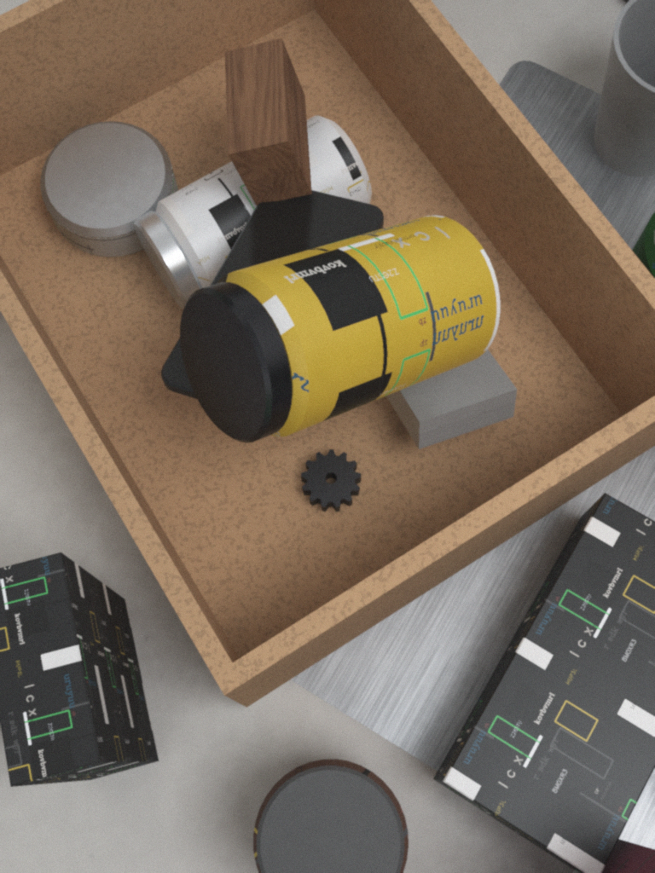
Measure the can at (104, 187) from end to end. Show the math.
Physical span ≈ 8.7 cm
Opposite edges: (71, 244), (139, 127)
Span in pixels = sqrt((139 - 71)^2 + (244 - 127)^2) = 135 px
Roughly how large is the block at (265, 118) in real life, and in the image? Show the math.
Physical span ≈ 8.7 cm
Opposite edges: (260, 44), (272, 200)
Span in pixels = sqrt((272 - 260)^2 + (200 - 44)^2) = 156 px
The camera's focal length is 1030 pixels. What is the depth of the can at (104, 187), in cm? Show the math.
Distance = focal length * physical span / span in pixels = 1030 * 8.7 / 135 = 66.4 cm
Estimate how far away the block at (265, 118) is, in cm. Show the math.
Distance = focal length * physical span / span in pixels = 1030 * 8.7 / 156 = 57.4 cm
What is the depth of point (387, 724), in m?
0.593
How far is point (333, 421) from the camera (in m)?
0.645
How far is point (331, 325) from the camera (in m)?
0.462
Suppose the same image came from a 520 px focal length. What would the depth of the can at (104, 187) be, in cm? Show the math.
Distance = focal length * physical span / span in pixels = 520 * 8.7 / 135 = 33.5 cm
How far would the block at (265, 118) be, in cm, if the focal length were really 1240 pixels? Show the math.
Distance = focal length * physical span / span in pixels = 1240 * 8.7 / 156 = 69.2 cm
